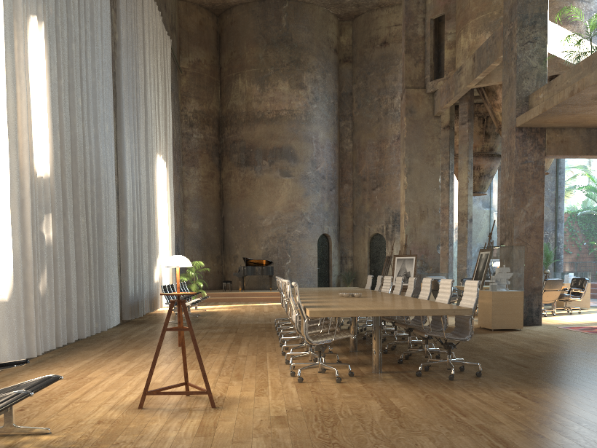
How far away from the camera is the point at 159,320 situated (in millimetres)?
14842

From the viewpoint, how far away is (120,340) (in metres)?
10.5

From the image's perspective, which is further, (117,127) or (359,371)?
(117,127)

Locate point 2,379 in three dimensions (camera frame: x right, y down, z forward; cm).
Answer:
(-320, 167, 679)

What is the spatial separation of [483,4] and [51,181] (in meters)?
12.0

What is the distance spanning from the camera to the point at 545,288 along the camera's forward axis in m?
14.6

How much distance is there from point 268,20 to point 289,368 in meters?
21.3

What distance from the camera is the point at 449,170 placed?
20.7m

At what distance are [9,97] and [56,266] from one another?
2.38 m

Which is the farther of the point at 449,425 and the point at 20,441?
the point at 449,425

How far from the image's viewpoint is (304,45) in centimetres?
2649

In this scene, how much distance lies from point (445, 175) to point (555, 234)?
12.5 feet

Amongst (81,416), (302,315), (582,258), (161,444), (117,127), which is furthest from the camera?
(582,258)

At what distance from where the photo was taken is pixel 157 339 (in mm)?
10693

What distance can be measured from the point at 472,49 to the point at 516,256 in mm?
41554

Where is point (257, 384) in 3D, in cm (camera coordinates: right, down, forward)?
(-42, 161, 631)

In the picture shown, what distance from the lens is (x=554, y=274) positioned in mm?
51861

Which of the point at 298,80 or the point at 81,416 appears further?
the point at 298,80

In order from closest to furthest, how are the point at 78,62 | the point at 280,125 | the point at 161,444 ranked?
the point at 161,444 < the point at 78,62 < the point at 280,125

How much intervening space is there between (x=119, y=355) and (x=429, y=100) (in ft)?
45.7

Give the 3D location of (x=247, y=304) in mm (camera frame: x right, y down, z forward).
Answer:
(-1673, 2664, 21032)

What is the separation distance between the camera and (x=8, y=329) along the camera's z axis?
7262 mm

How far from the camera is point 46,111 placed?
29.4 feet
